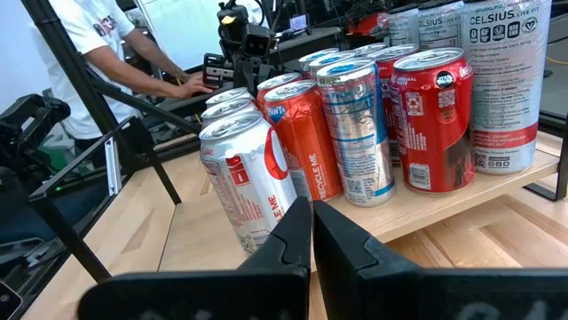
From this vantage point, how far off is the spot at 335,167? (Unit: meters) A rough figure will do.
The depth is 0.30 meters.

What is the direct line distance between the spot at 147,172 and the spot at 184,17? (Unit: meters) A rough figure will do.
approx 2.90 meters

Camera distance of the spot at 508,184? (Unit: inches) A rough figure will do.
The camera is 10 inches from the spot at 508,184.

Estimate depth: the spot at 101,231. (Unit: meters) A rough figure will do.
Its depth is about 0.50 meters.

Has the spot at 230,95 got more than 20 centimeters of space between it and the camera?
Yes

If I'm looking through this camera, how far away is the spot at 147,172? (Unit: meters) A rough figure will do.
I'd estimate 0.71 meters.

